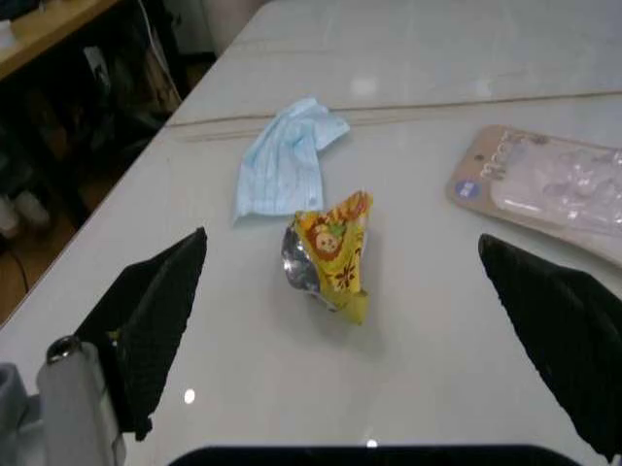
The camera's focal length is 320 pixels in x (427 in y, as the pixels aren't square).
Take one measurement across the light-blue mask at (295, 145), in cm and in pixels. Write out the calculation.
True size: about 13.7 cm
Edges: (272, 215), (311, 98)
Apparent size = sqrt((311 - 272)^2 + (215 - 98)^2) = 123 px
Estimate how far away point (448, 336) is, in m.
0.209
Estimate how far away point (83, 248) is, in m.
0.315
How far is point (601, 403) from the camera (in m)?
0.070
